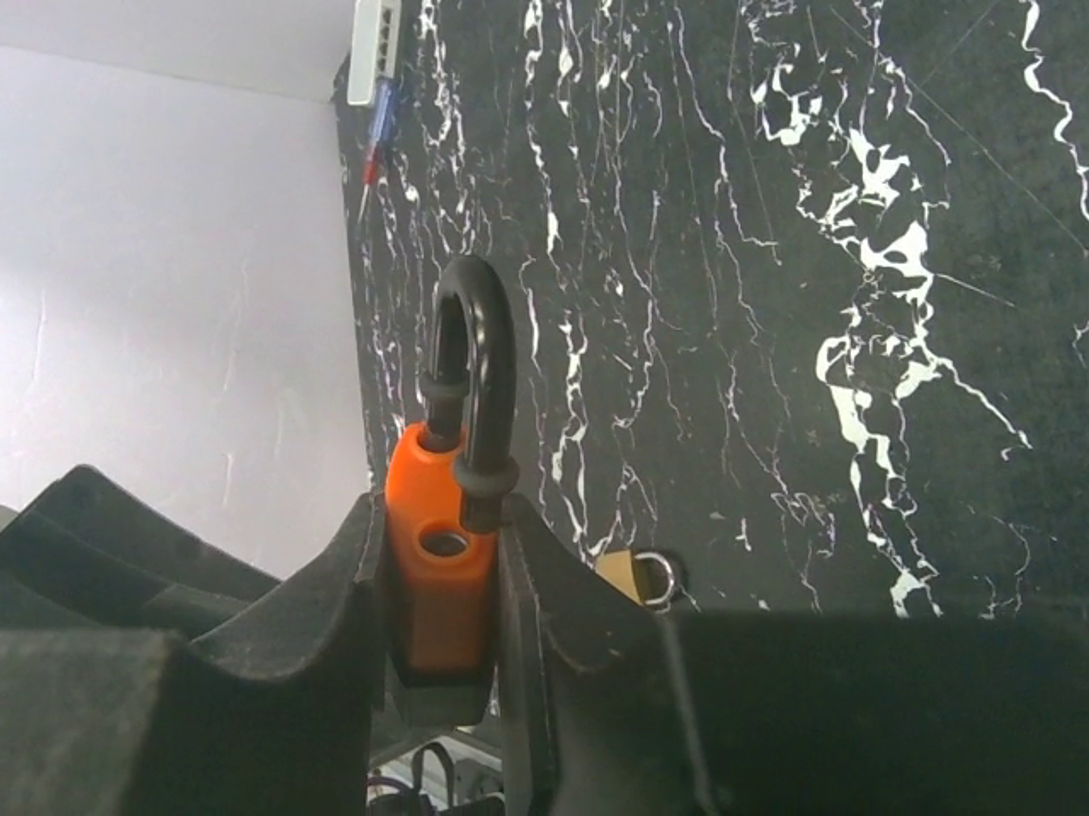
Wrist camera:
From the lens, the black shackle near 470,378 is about 11.8 centimeters away.
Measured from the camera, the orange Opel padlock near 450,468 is 13.3 centimeters away.
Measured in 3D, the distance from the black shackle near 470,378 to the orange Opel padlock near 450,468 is 2.2 centimeters.
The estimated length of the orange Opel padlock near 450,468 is 7.1 centimeters.
